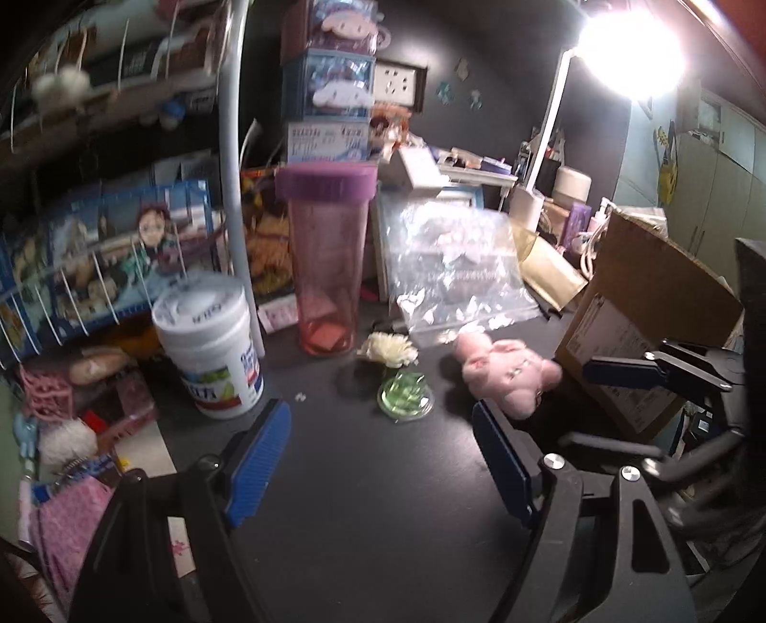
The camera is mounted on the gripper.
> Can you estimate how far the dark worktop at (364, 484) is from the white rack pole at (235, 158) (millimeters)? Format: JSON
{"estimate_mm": 239}
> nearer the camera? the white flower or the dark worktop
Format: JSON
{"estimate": "dark worktop"}
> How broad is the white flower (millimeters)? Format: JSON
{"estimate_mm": 46}
